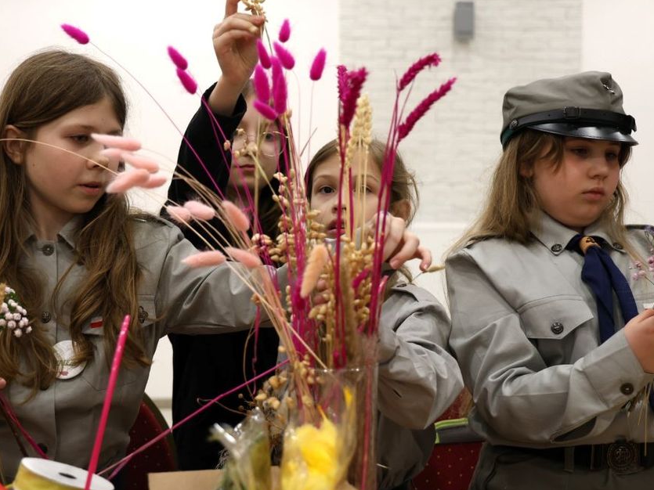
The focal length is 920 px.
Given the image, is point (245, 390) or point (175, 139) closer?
point (245, 390)

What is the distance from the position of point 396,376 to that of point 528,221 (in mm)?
762

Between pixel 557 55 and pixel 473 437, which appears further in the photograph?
pixel 557 55

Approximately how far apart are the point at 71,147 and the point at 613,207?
1236mm

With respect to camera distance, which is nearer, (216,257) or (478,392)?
(216,257)

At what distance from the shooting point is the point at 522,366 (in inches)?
73.7

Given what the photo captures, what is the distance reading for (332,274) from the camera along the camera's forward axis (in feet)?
3.72

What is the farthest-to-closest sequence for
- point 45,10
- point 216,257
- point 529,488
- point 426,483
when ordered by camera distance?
point 45,10 → point 426,483 → point 529,488 → point 216,257

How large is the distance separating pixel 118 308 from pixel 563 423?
91 centimetres

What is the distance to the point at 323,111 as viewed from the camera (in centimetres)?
728

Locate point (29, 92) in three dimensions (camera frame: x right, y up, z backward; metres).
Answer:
(-0.63, 0.32, -1.94)

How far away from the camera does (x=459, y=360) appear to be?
1.96 metres

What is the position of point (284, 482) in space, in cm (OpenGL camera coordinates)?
(-5, -26, -98)

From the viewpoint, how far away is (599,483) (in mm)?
1875

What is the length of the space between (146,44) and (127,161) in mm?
6153

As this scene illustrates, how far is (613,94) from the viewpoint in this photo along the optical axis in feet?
6.71

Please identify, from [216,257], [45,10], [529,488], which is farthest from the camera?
[45,10]

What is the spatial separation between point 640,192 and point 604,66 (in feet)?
3.46

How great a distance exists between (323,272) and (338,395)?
19 centimetres

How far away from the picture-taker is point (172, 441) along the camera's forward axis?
7.26 ft

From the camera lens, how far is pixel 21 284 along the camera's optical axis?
186cm

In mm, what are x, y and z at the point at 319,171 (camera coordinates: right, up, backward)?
(-18, 187, -2308)

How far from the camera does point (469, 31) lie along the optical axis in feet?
24.2
